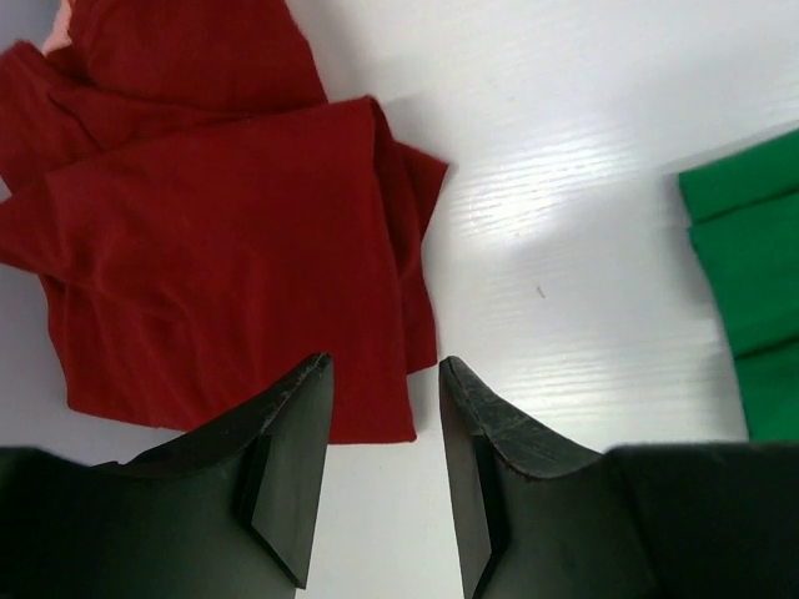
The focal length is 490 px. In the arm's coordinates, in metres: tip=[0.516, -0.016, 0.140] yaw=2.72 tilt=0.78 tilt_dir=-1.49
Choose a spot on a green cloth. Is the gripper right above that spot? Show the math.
Green cloth: at (742, 199)
Going straight down, the gripper lands at: (490, 290)
Gap right in the image ~ 0.103 m
Gap up in the image ~ 0.046 m
Image right, in the arm's axes = (cos(yaw), sin(yaw)) = (cos(2.72), sin(2.72)) = (-0.912, 0.409)
Image up, in the arm's axes = (-sin(yaw), cos(yaw)) = (-0.409, -0.912)
Move = gap right * image right + gap up * image up = 0.103 * (-0.912, 0.409) + 0.046 * (-0.409, -0.912) = (-0.113, 0.000) m
Target = tip + move = (0.516, -0.016) + (-0.113, 0.000) = (0.403, -0.016) m
Length of the move = sqrt((-0.113)**2 + 0.000**2) = 0.113 m
Lined up (within 0.02 m)? 0.113 >= 0.02, so no
